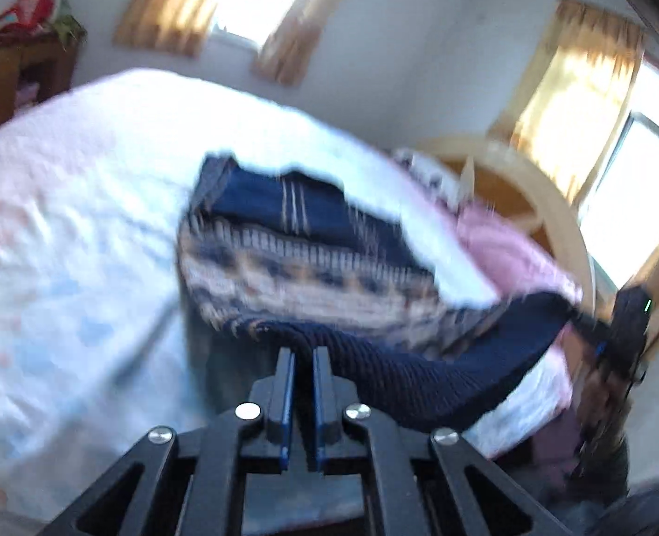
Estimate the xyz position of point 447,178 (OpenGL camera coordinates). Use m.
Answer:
(0.617, 0.465, -1.337)

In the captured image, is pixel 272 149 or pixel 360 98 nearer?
pixel 272 149

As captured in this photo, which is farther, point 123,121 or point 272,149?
point 272,149

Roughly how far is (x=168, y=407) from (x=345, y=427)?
0.160 m

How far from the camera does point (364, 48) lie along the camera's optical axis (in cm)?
185.1

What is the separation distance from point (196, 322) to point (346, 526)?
23.2 cm

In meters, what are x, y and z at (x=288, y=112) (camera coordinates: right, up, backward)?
(-0.197, 0.822, -1.339)

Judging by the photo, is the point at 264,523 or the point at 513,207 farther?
the point at 513,207

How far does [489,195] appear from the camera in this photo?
1.393 m

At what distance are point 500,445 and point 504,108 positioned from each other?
1850 mm

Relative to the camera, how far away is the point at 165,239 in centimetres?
29.3

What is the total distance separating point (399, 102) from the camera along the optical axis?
2266 millimetres

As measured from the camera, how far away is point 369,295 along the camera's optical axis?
0.403m

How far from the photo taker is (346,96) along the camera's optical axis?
6.974 feet

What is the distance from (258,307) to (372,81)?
249.1 cm

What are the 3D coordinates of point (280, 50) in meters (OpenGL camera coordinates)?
(-0.318, 1.629, -1.653)

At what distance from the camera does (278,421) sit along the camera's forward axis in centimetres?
7.0

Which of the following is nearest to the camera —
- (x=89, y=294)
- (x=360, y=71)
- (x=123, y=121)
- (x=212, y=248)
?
(x=89, y=294)

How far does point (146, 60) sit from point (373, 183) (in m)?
2.012

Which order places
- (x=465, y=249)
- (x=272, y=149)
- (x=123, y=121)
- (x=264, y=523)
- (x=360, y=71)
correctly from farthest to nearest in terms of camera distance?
(x=360, y=71) → (x=465, y=249) → (x=272, y=149) → (x=123, y=121) → (x=264, y=523)

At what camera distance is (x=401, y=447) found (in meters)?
0.062

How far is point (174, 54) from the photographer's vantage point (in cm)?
144.8

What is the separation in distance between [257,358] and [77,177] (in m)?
0.371
